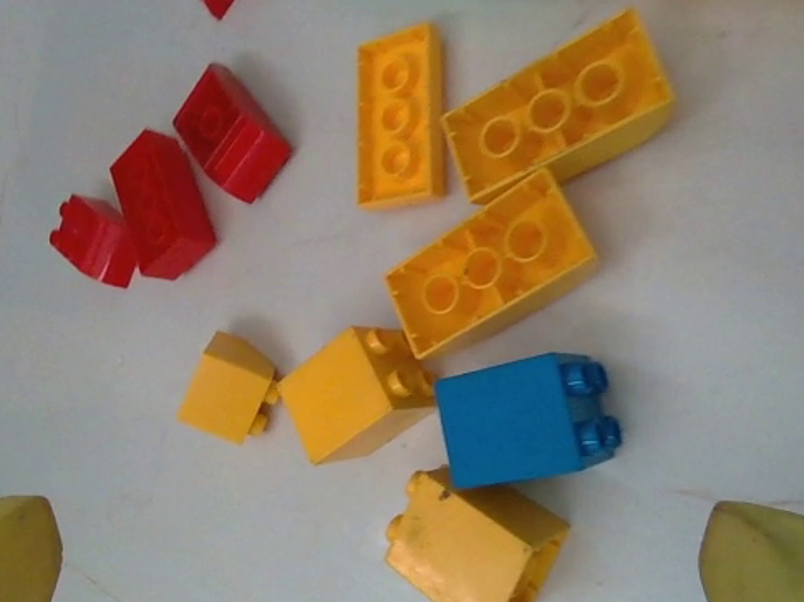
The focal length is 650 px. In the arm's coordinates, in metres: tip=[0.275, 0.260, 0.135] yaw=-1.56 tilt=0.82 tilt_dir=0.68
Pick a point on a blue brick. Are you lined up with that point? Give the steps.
Blue brick: at (514, 418)
Going straight down, the gripper lands at: (574, 471)
Gap right in the picture ≈ -0.016 m
Gap up in the picture ≈ 0.013 m
Picture right, in the arm's axes = (cos(yaw), sin(yaw)) = (cos(-1.56), sin(-1.56)) = (0.011, -1.000)
Picture up, in the arm's axes = (-sin(yaw), cos(yaw)) = (1.000, 0.011)
Move = gap right · picture right + gap up · picture up = -0.016 · (0.011, -1.000) + 0.013 · (1.000, 0.011) = (0.013, 0.016) m
New position = tip + move = (0.275, 0.260) + (0.013, 0.016) = (0.288, 0.276) m
Length of the move = √(0.013² + 0.016²) = 0.021 m
Lined up (within 0.02 m)? 0.021 ≥ 0.02, so no
